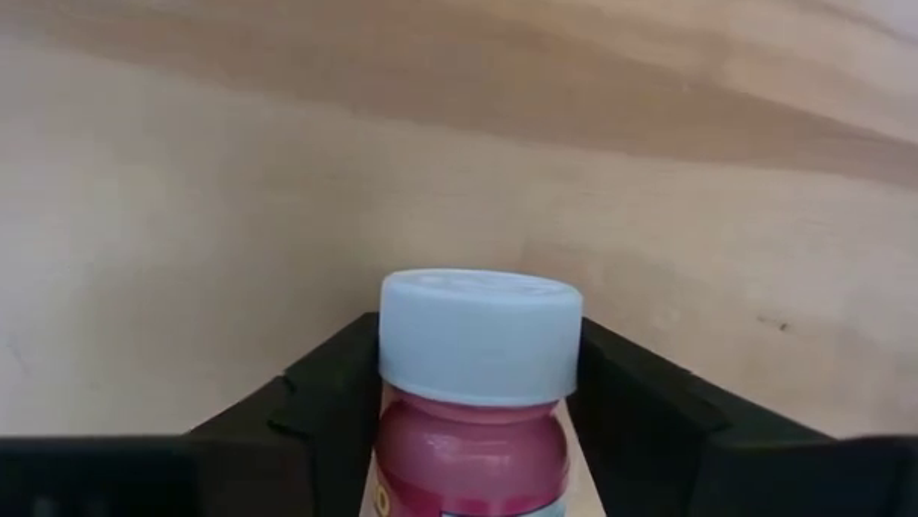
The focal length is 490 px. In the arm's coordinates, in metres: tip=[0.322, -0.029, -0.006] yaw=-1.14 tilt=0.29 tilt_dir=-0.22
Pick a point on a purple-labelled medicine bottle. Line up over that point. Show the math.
Purple-labelled medicine bottle: pixel (476, 426)
Going straight down, the gripper lands at: (475, 330)
Error right in the image ≈ -0.007 m
Error up in the image ≈ -0.007 m
Image right, in the arm's axes = (cos(yaw), sin(yaw)) = (cos(-1.14), sin(-1.14)) = (0.418, -0.909)
Image up, in the arm's axes = (-sin(yaw), cos(yaw)) = (0.909, 0.418)
Move = error right × image right + error up × image up = -0.007 × (0.418, -0.909) + (-0.007) × (0.909, 0.418) = (-0.009, 0.003) m
Target = tip + move = (0.322, -0.029) + (-0.009, 0.003) = (0.313, -0.026) m
Distance to move = √((-0.009)² + 0.003²) = 0.009 m
Already lined up (within 0.02 m)? 0.009 < 0.02, so yes
